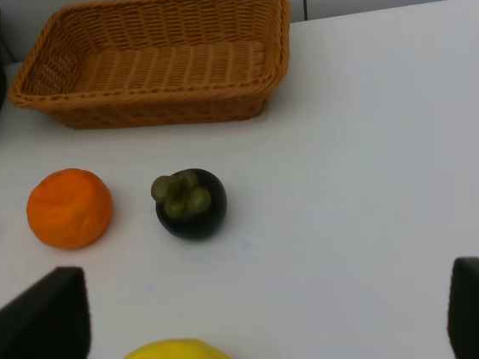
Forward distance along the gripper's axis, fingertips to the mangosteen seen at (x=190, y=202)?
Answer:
0.28 m
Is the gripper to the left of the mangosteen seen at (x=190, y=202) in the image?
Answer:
no
